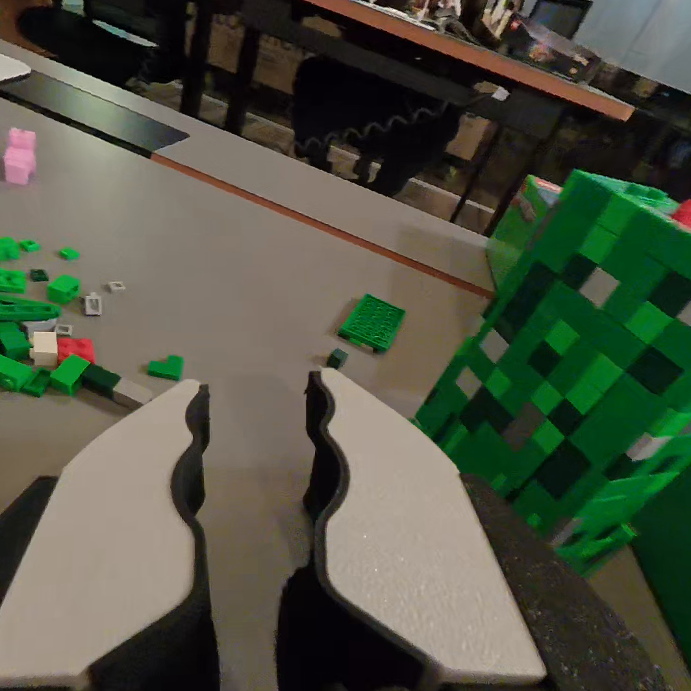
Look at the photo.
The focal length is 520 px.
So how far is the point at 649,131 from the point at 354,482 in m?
4.18

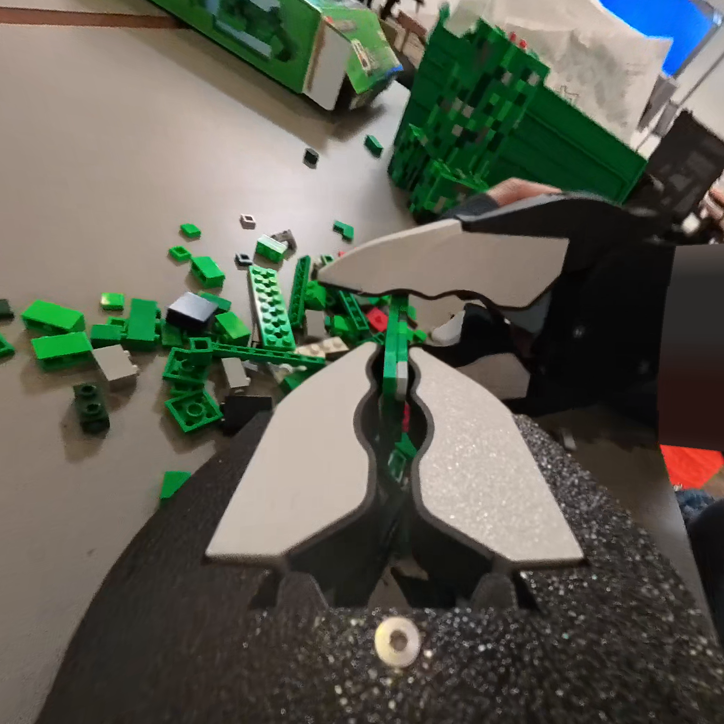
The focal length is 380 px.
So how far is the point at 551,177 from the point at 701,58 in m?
6.71

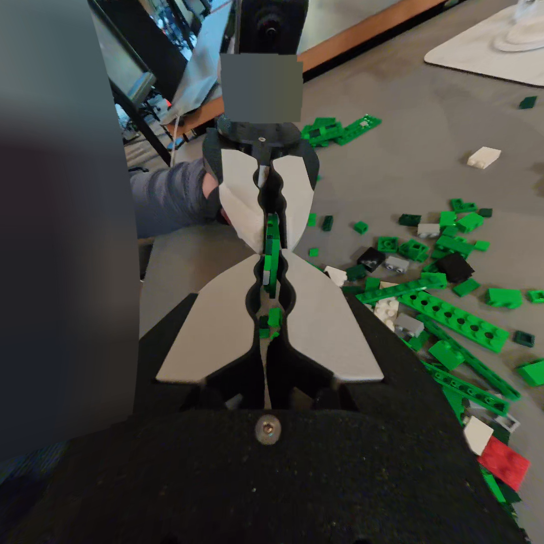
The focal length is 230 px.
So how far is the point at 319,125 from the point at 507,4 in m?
0.37

